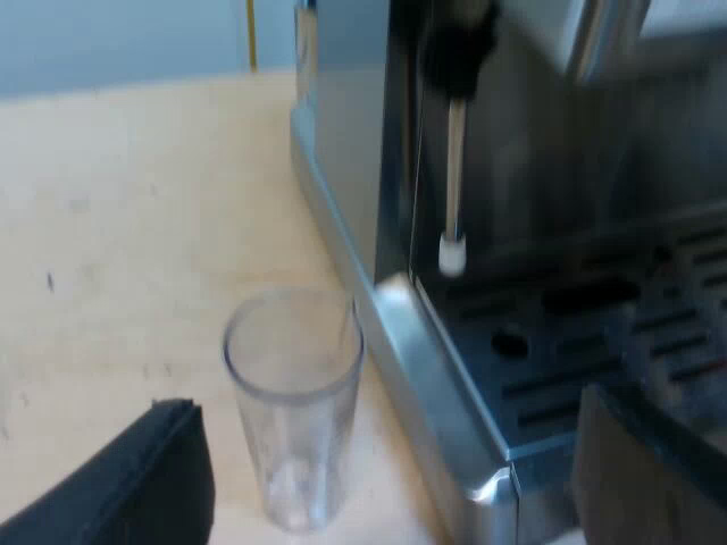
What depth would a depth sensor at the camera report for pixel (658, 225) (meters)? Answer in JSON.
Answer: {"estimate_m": 0.39}
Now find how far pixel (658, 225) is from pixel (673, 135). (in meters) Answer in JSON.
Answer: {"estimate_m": 0.06}
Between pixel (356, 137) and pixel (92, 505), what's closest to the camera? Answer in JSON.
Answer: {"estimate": "pixel (92, 505)"}
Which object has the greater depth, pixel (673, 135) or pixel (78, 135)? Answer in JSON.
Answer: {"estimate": "pixel (78, 135)"}
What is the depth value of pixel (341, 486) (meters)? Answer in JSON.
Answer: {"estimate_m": 0.32}
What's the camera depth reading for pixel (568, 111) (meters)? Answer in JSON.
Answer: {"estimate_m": 0.32}
